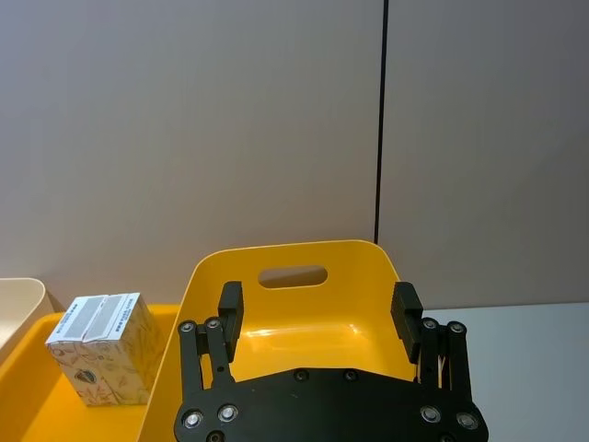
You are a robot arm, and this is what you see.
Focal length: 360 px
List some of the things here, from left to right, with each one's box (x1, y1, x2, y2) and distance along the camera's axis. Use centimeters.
- beige plastic bin: [0, 278, 53, 364], 45.5 cm
- yellow plastic bin: [0, 306, 178, 442], 37.0 cm
- patterned cardboard box: [47, 293, 165, 405], 32.8 cm
- yellow plastic bin: [139, 240, 415, 442], 44.5 cm

